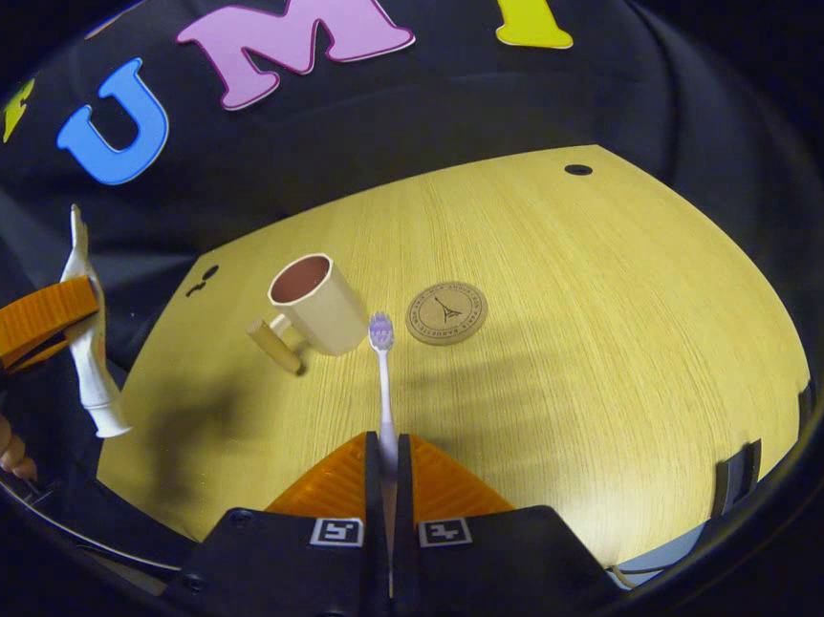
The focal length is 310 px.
Checking: how far is the cup from my camera right now? Answer in cm. Answer in a sentence.
=> The depth of the cup is 29.1 centimetres.
Set the gripper width for the round brown coaster: how wide is it? Answer in cm. Answer in a sentence.
=> From the image, the width of the round brown coaster is estimated at 9.5 centimetres.
How far is the cup located at [313, 296] located from the wooden handle located at [262, 334]? Answer in cm. Answer in a sentence.
=> The Euclidean distance from the cup located at [313, 296] to the wooden handle located at [262, 334] measures 7.4 centimetres.
How far does the wooden handle located at [262, 334] lie from the point of view of this shot? Answer in cm. Answer in a sentence.
=> The wooden handle located at [262, 334] appears at a camera distance of 30.3 centimetres.
Tell me the distance between the camera and the round brown coaster. Answer in cm. Answer in a sentence.
=> The depth of the round brown coaster is 34.0 centimetres.
